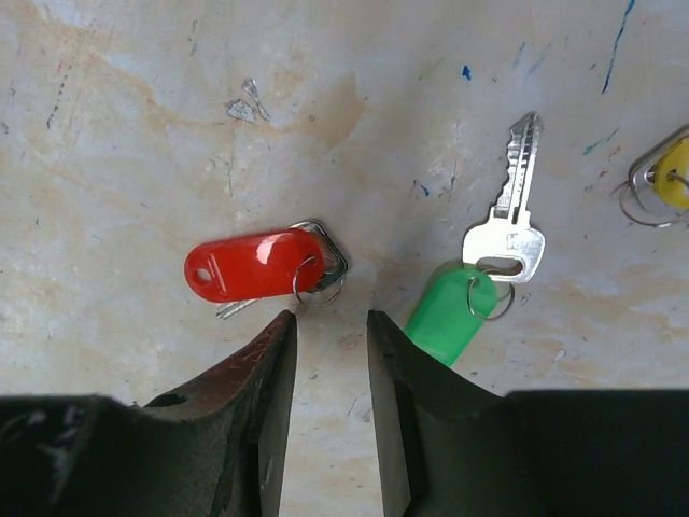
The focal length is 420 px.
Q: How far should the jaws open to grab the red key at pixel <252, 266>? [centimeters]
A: approximately 2.1 cm
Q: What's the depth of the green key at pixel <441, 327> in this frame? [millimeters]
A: approximately 147 mm
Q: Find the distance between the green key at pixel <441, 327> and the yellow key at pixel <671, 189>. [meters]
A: approximately 0.080 m
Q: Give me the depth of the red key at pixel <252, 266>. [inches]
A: approximately 5.5 in
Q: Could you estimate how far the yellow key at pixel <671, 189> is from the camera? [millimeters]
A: approximately 121 mm
